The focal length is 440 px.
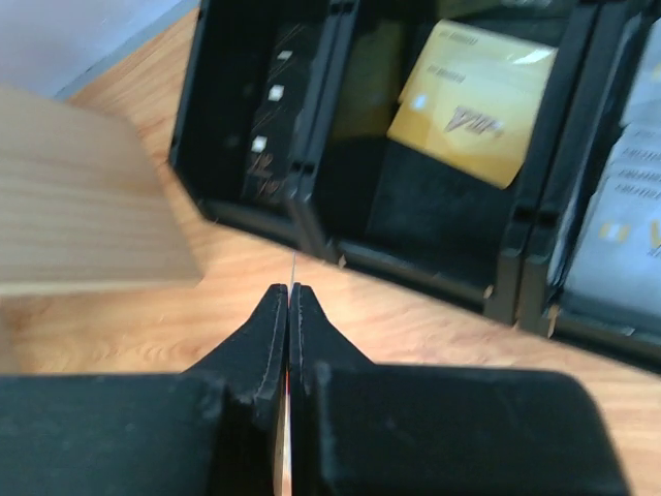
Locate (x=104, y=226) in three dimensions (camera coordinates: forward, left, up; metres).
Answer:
(0.343, 0.183, 0.017)

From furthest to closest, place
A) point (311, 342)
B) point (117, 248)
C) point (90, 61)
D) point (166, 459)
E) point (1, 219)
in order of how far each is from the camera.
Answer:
point (90, 61)
point (117, 248)
point (1, 219)
point (311, 342)
point (166, 459)

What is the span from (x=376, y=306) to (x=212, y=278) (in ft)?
0.53

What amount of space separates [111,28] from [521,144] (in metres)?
0.44

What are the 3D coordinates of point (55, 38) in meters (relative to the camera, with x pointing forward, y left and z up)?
(0.466, 0.309, 0.236)

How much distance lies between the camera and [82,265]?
0.31m

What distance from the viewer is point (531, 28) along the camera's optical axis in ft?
0.87

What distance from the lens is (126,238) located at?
354 millimetres

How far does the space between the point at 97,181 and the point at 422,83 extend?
0.28 meters

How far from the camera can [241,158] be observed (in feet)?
1.18

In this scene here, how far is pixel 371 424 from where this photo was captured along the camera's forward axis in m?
0.03

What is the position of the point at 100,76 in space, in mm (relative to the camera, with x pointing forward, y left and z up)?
(508, 278, 207)

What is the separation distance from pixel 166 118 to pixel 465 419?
46.6 centimetres

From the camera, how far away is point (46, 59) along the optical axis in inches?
19.52

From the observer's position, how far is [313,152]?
248mm

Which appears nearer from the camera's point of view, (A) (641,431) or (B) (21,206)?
(A) (641,431)

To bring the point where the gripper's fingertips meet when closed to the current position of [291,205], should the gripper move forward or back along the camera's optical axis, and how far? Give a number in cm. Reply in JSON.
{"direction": "forward", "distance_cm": 11.2}

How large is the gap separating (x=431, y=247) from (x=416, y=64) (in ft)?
0.40

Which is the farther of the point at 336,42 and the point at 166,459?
the point at 336,42

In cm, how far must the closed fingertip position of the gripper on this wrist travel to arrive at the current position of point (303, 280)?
19.5

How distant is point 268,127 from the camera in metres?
0.35

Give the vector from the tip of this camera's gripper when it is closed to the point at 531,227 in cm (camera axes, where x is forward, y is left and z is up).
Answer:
(4.6, -10.4, 2.6)

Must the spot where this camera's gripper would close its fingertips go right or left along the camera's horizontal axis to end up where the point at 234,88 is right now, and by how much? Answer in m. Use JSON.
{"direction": "left", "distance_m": 0.054}

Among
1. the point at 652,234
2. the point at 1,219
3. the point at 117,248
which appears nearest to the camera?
the point at 652,234

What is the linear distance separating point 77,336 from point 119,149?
0.24 meters

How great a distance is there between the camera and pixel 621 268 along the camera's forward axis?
233 mm
